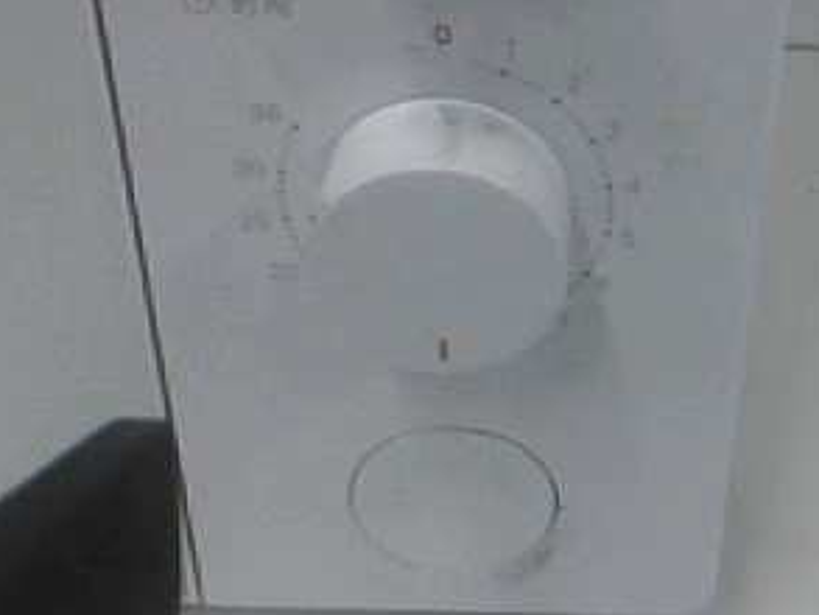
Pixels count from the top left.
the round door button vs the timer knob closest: The timer knob
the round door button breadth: 3.5 cm
